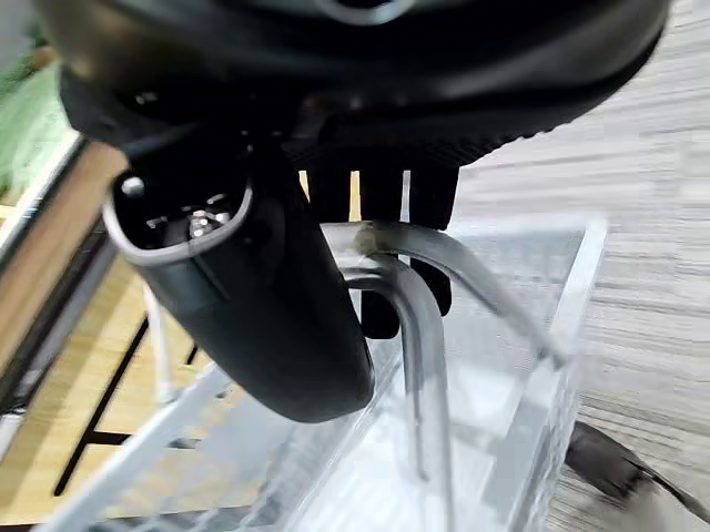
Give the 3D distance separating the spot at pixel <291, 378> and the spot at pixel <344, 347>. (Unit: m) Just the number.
0.013
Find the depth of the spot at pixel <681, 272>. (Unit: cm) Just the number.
54.9
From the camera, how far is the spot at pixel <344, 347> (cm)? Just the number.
7.3
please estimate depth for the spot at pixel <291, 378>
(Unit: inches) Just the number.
2.8
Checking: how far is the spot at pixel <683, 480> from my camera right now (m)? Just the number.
0.445
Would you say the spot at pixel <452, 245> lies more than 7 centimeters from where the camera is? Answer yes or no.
yes
